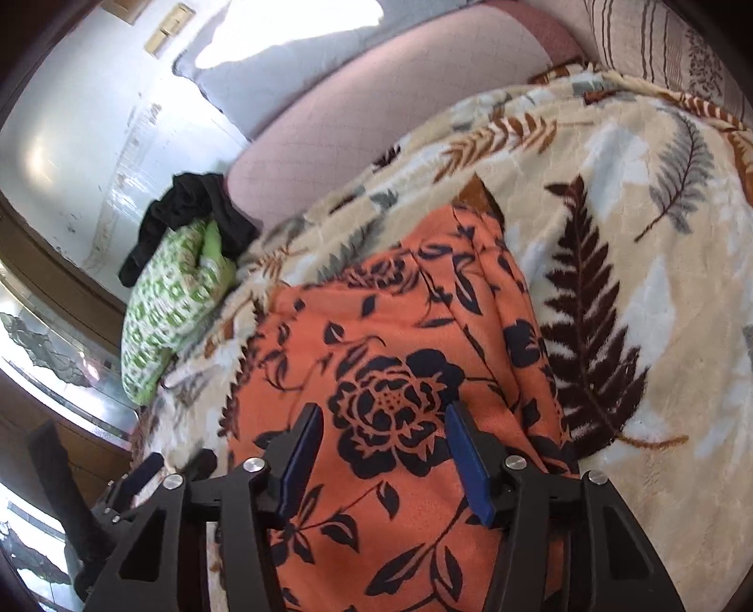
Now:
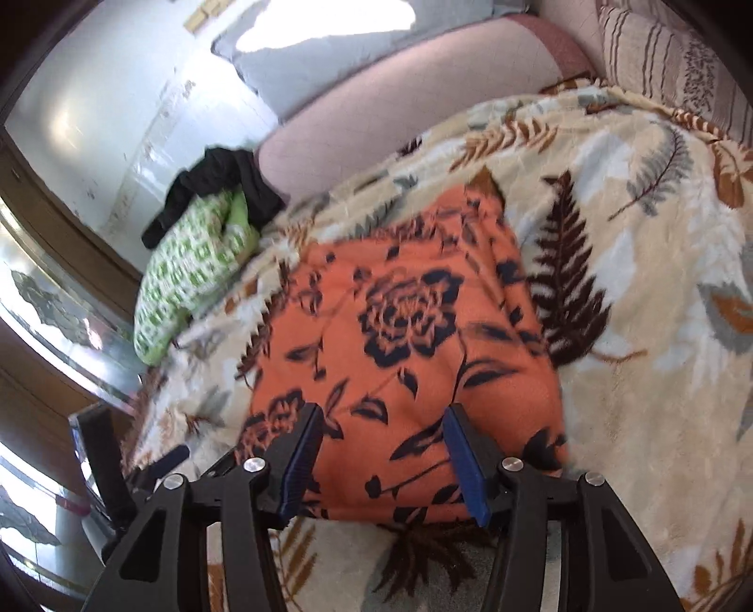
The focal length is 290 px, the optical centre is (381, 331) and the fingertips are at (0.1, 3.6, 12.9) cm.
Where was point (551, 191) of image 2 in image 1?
[561, 206]
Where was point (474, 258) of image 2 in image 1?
[473, 328]
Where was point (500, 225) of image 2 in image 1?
[503, 263]
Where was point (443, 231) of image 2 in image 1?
[430, 279]
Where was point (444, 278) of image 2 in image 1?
[435, 359]
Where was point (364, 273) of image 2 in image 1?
[336, 332]
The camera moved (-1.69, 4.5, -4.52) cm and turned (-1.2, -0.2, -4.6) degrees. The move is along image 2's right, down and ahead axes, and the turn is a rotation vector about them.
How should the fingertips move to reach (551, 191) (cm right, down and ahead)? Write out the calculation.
In image 1: (561, 206)
Lens distortion: too large to triangulate
Depth ≈ 21.3 cm
Right of the camera ≈ 15.8 cm
Down from the camera ≈ -13.0 cm
Offset = (right, down, depth) − fingertips = (15.8, -13.0, 21.3) − (0.1, 3.6, 12.9) = (15.7, -16.6, 8.4) cm
Between the fingers? no
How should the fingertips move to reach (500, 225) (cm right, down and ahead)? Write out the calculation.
In image 1: (503, 263)
Lens distortion: too large to triangulate
Depth ≈ 19.9 cm
Right of the camera ≈ 9.1 cm
Down from the camera ≈ -8.1 cm
Offset = (right, down, depth) − fingertips = (9.1, -8.1, 19.9) − (0.1, 3.6, 12.9) = (9.0, -11.7, 7.0) cm
Between the fingers? no
